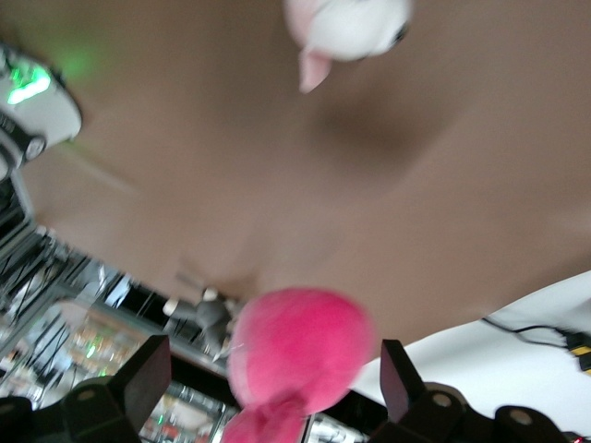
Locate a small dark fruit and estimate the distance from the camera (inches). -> This image doesn't seem to have a small dark fruit in it.
